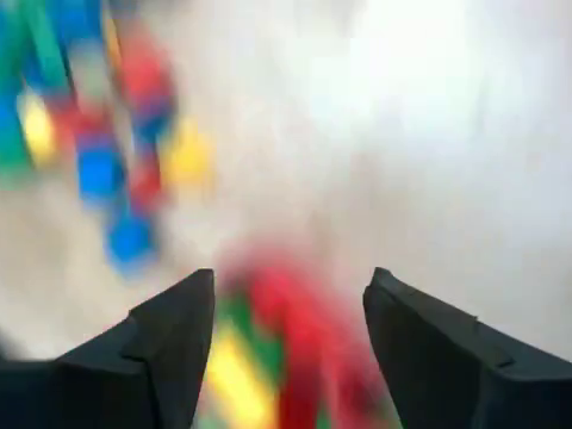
Operator: Answer left or right: which side of the hand is the large yellow studded brick at (x=243, y=392) on in the photo?
Robot: Left
Operator: If the large yellow studded brick at (x=243, y=392) stays put, which way does the small yellow block at (x=36, y=118) go to reach it, right or left?
Robot: Right
Operator: Does a forward translation of 9 centimetres leave the gripper's fingertips short of the point level with the small yellow block at (x=36, y=118)? Yes or no?
Robot: Yes
Operator: vertically in the picture, does the small yellow block at (x=36, y=118) go down or up to reach the large yellow studded brick at (x=243, y=392)?
Robot: Down
